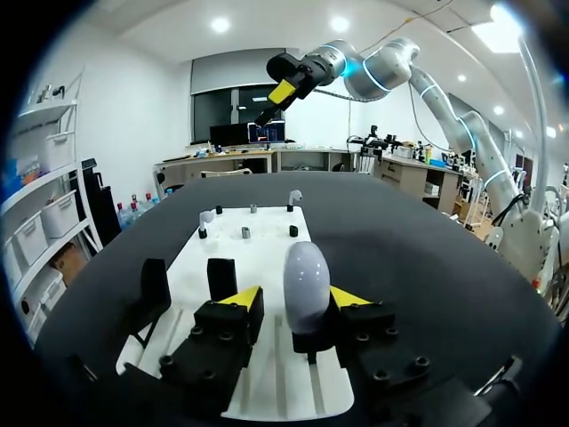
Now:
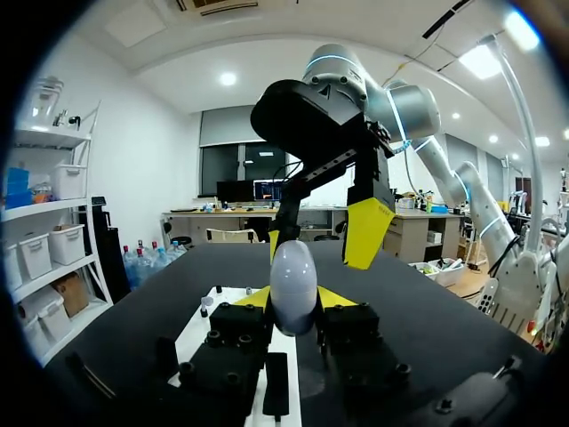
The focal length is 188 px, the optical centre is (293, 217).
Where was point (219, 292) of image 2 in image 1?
[218, 213]
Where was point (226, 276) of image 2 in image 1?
[225, 200]
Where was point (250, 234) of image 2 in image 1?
[245, 172]
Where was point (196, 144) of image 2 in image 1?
[187, 92]
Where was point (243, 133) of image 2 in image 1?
[236, 78]
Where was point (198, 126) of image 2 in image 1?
[189, 75]
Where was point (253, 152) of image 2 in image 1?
[247, 97]
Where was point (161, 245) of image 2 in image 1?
[155, 195]
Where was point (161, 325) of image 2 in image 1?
[152, 255]
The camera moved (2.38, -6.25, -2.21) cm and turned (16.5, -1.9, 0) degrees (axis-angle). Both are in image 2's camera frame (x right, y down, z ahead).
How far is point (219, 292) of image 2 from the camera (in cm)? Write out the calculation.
In image 1: (218, 213)
Lens distortion: too large to triangulate
Estimated depth ≈ 31.6 cm
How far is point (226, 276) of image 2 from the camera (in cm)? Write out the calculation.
In image 1: (225, 200)
Lens distortion: too large to triangulate
Estimated depth ≈ 40.3 cm
